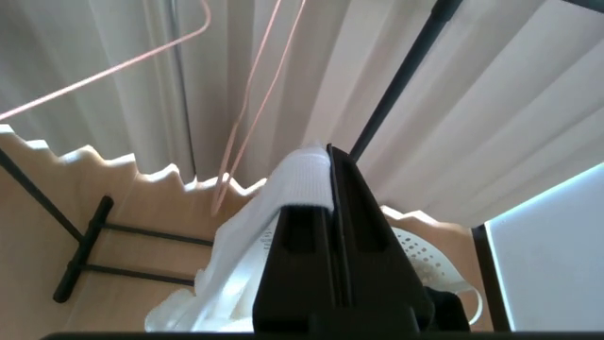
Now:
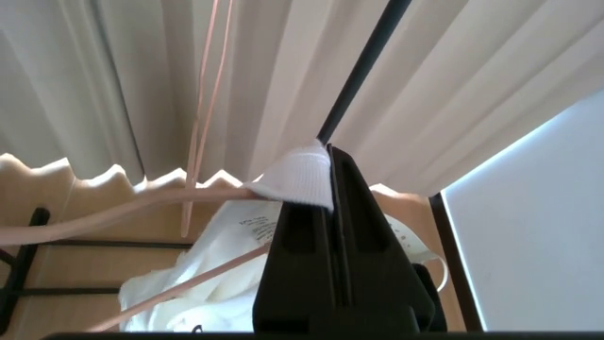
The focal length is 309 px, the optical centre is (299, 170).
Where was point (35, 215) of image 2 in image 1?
[102, 203]
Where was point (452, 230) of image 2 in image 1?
[495, 267]
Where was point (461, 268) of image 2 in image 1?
[503, 310]
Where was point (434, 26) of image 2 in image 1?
[482, 55]
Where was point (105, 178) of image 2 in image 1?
[162, 174]
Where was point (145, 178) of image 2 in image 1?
[196, 179]
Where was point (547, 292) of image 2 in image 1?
out of view
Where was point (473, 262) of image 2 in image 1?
[516, 303]
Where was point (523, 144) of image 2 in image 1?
[582, 182]
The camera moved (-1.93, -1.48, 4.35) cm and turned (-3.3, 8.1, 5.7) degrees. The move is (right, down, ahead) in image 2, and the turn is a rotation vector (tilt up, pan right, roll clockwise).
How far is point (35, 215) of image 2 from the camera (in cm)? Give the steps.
Match in image 1: (102, 203)
Lens distortion: small
With the camera's turn undone = (102, 203) rotated by (3.3, -8.1, -5.7) degrees = (40, 211)
Parallax in x = 40 - 35 = 5 px, too small to triangulate
Estimated depth ~ 108.3 cm
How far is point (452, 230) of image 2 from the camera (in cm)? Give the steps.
Match in image 1: (495, 267)
Lens distortion: small
With the camera's turn undone = (495, 267) rotated by (3.3, -8.1, -5.7) degrees = (443, 225)
Parallax in x = 443 - 452 = -9 px, too small to triangulate
Estimated depth ~ 150.0 cm
